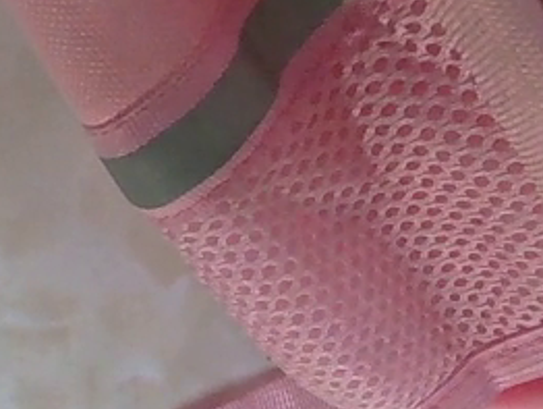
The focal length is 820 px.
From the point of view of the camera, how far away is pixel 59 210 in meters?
0.176

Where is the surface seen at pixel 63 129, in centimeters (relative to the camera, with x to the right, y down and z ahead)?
(-4.5, -1.6, 17.1)

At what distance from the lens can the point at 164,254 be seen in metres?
0.191

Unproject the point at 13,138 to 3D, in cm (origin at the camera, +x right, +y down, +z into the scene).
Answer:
(-5.4, -1.4, 16.7)

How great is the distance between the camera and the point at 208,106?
0.119 m

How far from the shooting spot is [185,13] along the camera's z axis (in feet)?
0.383

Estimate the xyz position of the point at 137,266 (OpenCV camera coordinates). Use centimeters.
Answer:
(-3.1, 1.5, 18.9)

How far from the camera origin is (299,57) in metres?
0.126

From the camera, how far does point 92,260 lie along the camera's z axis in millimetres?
183

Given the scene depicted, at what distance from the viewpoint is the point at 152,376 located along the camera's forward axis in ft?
0.657

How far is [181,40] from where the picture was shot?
0.117m

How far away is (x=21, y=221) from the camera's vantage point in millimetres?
173
